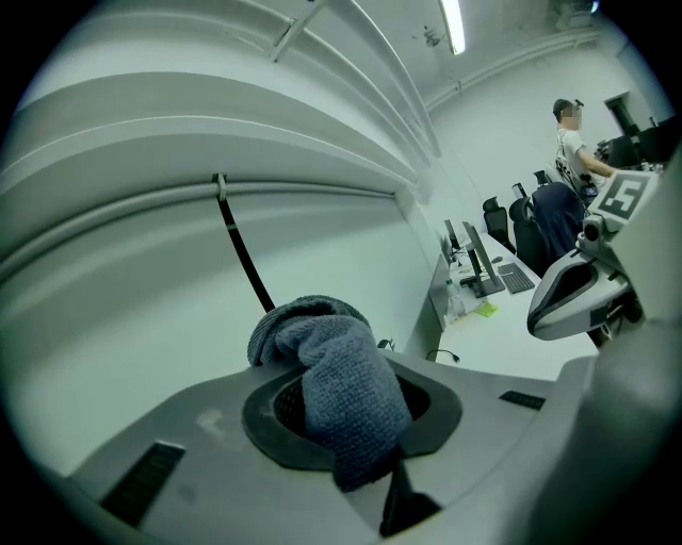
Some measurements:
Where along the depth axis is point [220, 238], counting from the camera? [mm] 429
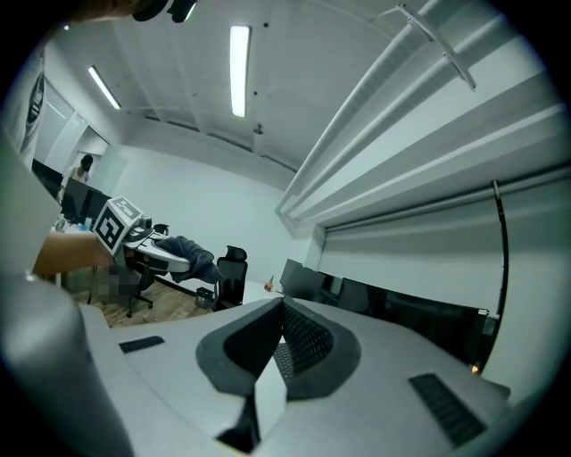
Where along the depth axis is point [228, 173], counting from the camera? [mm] 2400
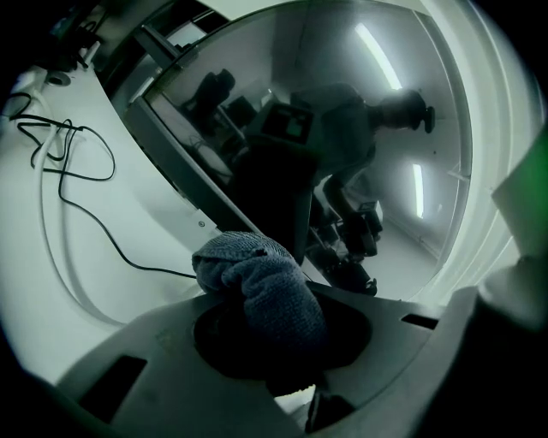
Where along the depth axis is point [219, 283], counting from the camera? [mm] 106
